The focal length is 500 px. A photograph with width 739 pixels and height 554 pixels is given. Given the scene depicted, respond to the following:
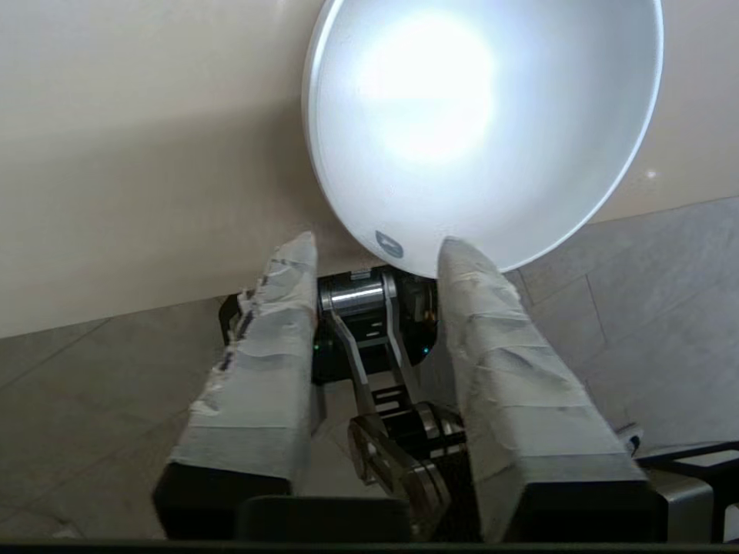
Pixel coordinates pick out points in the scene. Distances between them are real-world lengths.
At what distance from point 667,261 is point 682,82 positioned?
5.177 feet

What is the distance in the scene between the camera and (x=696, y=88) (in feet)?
0.875

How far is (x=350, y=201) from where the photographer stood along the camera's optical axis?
0.167 m

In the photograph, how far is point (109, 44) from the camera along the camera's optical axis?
177 millimetres

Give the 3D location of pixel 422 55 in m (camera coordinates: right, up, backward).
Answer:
(0.019, 0.083, -0.191)

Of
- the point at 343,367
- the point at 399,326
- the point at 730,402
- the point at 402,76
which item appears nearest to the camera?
the point at 402,76

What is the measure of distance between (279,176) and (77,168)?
8.0 cm

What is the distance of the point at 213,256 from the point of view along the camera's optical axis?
0.736ft

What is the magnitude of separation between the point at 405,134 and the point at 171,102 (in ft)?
0.304

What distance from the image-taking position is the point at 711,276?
5.704 ft

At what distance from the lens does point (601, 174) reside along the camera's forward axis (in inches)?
7.15

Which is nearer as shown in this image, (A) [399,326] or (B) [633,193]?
(B) [633,193]

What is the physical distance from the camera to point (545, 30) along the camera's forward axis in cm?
18.3

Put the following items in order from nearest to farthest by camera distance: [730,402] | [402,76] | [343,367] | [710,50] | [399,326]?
[402,76] < [710,50] < [399,326] < [343,367] < [730,402]

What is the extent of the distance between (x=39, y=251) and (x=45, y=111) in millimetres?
57

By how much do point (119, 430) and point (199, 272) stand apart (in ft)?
4.244

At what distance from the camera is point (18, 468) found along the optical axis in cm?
125.9

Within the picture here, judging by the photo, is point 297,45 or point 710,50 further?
point 710,50

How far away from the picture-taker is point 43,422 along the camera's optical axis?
122.4 centimetres

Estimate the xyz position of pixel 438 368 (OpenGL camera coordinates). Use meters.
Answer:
(0.161, -0.218, -1.210)

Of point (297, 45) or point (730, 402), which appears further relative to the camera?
point (730, 402)

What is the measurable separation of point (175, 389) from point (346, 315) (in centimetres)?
54.8

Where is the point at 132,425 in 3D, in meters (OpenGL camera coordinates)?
(-0.640, -0.399, -1.301)
